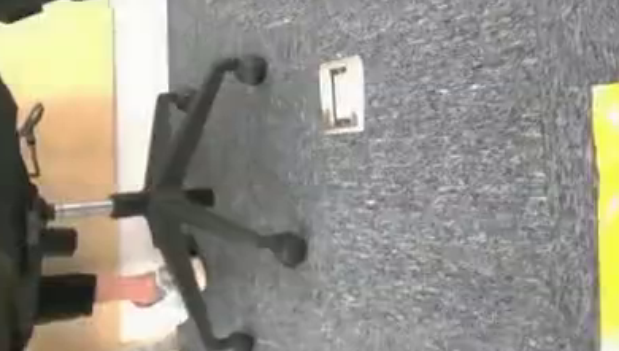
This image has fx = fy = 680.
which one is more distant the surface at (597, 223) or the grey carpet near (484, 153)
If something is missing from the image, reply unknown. the grey carpet near (484, 153)
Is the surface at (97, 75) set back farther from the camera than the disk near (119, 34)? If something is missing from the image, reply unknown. unknown
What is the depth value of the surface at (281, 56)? 1224 mm
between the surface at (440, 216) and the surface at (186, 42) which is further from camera the surface at (186, 42)
